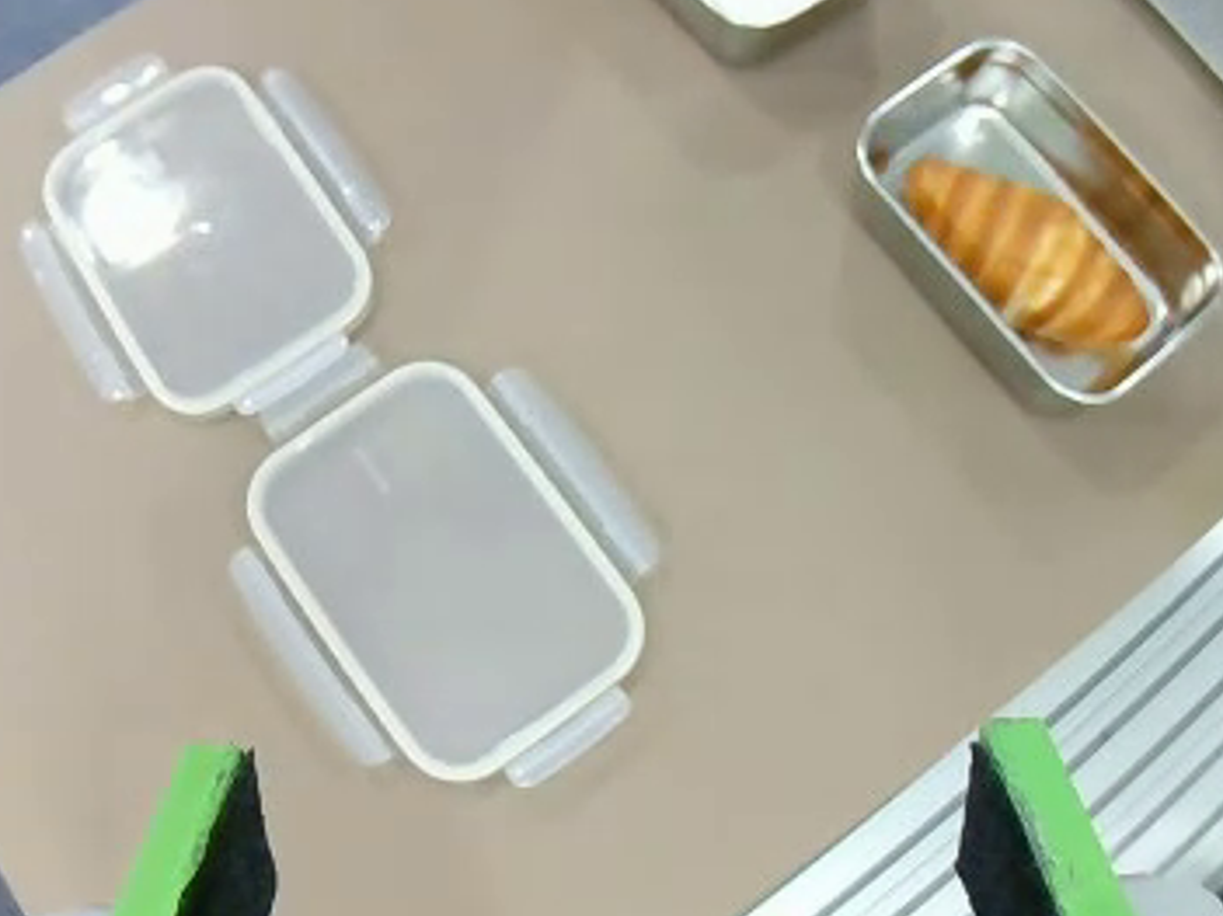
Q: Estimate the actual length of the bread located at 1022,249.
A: 5.1 inches
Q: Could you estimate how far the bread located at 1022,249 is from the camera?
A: 24.0 inches
